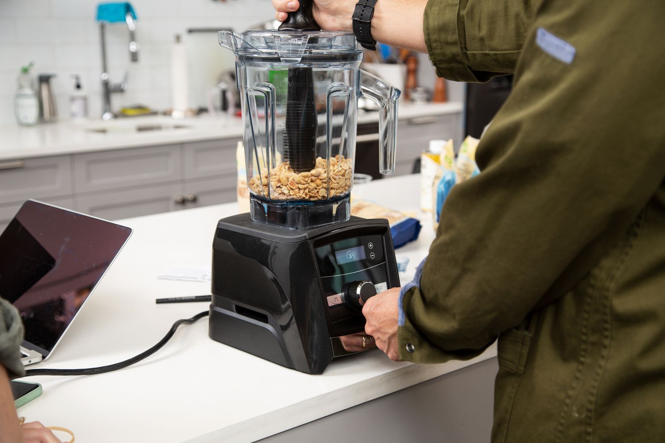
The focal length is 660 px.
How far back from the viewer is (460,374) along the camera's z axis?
1080mm

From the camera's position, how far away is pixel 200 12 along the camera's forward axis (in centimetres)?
355

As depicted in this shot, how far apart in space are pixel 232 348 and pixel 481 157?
0.50 metres

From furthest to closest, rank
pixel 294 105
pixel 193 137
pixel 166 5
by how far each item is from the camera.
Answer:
pixel 166 5, pixel 193 137, pixel 294 105

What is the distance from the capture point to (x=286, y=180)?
1004 mm

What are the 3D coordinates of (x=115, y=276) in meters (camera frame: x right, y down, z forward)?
(-0.42, 0.11, 1.27)

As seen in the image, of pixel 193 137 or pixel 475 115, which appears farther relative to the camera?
pixel 475 115

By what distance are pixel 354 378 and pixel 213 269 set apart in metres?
0.28

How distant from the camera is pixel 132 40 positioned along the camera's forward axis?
3285 mm

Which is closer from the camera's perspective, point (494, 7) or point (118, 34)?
point (494, 7)

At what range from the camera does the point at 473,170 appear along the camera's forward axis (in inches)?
65.2

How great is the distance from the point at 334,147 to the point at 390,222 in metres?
0.39

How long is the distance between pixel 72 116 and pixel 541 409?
2.99m

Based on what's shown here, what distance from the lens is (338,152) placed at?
108 cm

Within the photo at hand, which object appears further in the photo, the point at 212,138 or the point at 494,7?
the point at 212,138

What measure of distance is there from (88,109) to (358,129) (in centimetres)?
133

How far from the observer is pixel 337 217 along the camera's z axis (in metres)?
1.01

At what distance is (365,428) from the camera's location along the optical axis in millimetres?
952

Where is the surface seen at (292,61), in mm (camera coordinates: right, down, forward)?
(-58, -233, 961)

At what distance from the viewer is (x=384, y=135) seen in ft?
3.59

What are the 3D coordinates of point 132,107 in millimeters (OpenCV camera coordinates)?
(-1028, -584, 3396)

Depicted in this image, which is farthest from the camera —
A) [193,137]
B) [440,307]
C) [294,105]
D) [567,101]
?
[193,137]

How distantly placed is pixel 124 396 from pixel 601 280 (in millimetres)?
598
